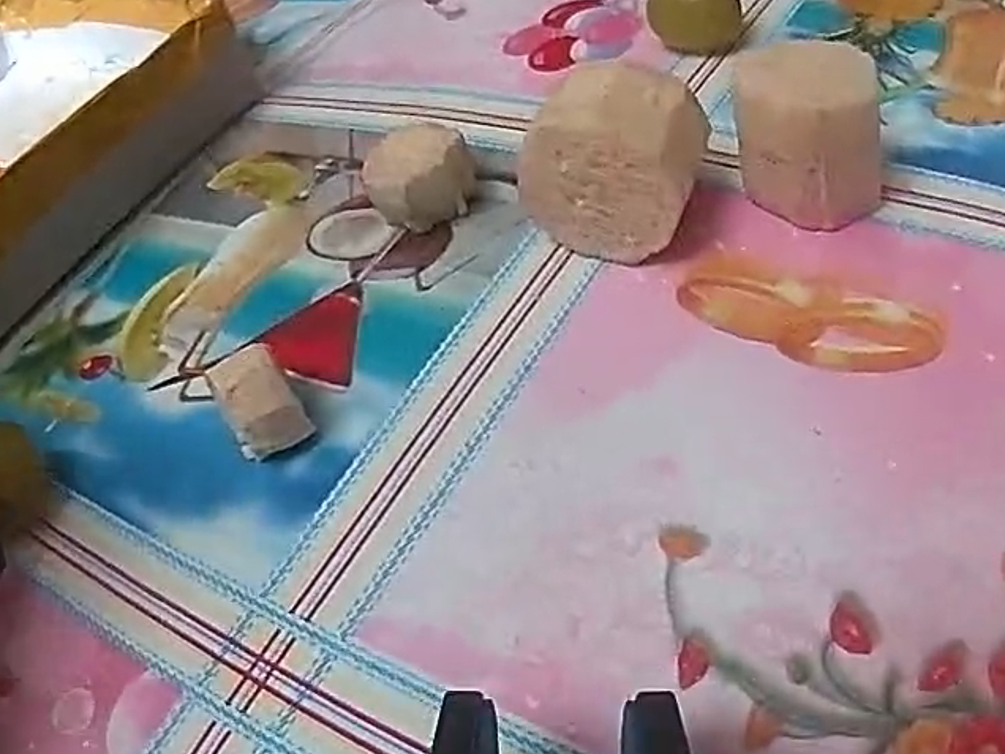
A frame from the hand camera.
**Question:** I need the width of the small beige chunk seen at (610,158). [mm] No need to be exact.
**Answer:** 34 mm

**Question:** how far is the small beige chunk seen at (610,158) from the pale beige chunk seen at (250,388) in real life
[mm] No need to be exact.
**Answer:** 82 mm

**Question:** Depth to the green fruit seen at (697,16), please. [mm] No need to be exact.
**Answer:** 234 mm

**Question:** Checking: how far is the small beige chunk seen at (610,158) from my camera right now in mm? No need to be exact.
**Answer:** 182 mm

